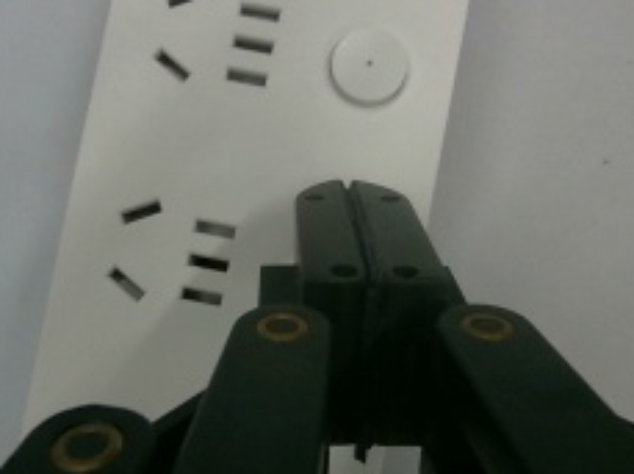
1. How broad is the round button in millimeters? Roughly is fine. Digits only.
15
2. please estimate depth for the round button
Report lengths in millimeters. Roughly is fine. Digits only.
118
